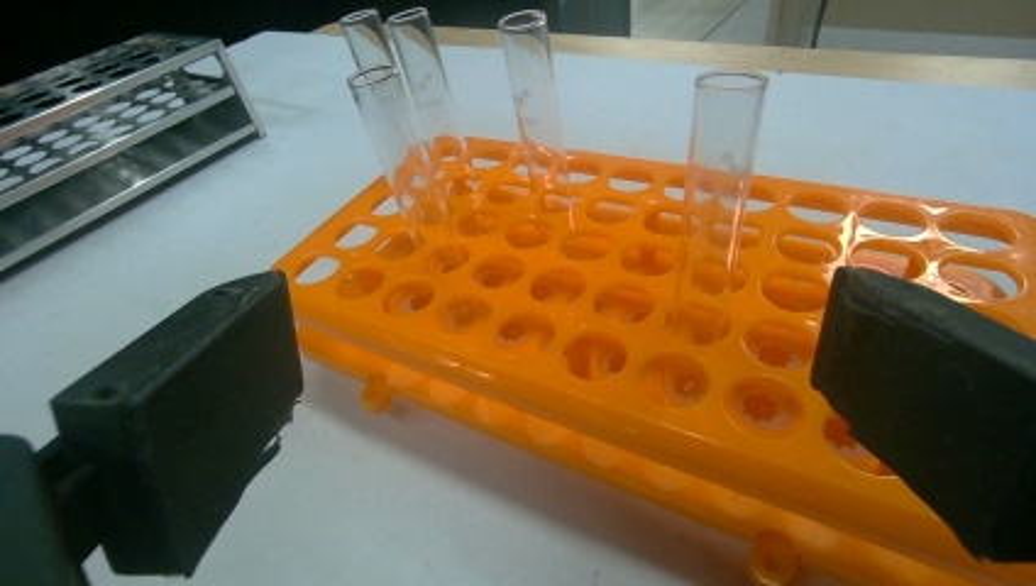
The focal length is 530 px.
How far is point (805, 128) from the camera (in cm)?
31.5
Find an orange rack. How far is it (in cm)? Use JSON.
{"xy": [509, 333], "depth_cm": 16.7}
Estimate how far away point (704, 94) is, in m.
0.117
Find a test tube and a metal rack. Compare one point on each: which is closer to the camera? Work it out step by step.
Test tube: at (524, 28), depth ≈ 15.9 cm
Metal rack: at (116, 118), depth ≈ 34.7 cm
Comparison: 15.9 < 34.7
Answer: test tube
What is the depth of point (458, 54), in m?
0.496
